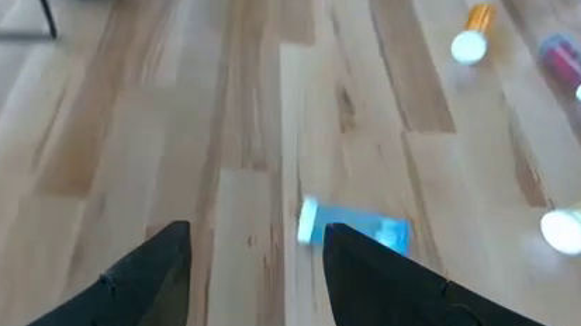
If a scanner read this picture from top to bottom, which of the yellow bottle seen at [576, 225] or the orange white-capped bottle seen at [469, 44] would get scanned last?
1) the yellow bottle
2) the orange white-capped bottle
Answer:
1
With image rows numbered from the top starting at zero, is the row number of the orange white-capped bottle seen at [469, 44] smaller than that of the yellow bottle seen at [576, 225]?
1) no
2) yes
Answer:
2
